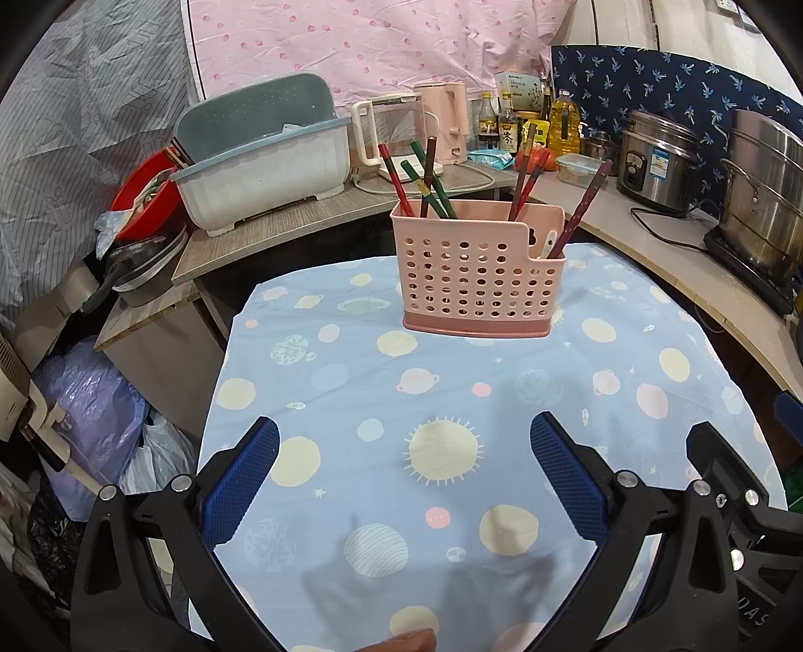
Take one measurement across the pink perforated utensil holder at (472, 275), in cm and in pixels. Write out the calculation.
Real size ≈ 16.0 cm
Edges: (474, 336), (479, 200)
Size in the image = √((479 − 474)² + (336 − 200)²) = 136 px
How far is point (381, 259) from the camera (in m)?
0.528
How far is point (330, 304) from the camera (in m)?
0.442
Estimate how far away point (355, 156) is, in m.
0.687
